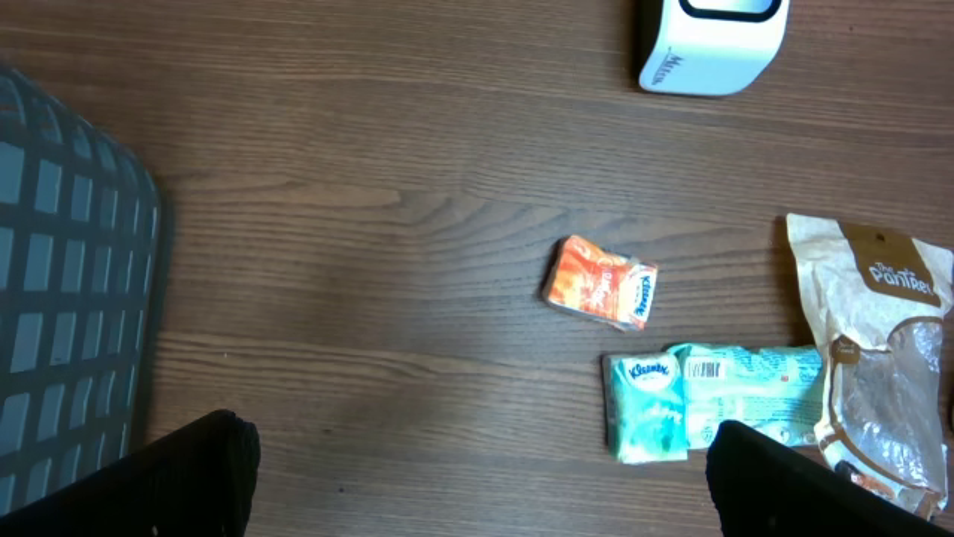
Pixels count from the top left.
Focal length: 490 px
If you scatter-plot the objects' pixel coordinates on matplotlib's default y-up axes without inverting them, which of the white scanner or the teal packet at (641, 378) is plotted higher?
Answer:
the teal packet
If I draw an arrow from the gripper to the white scanner, does it point right or left?
Answer:
right
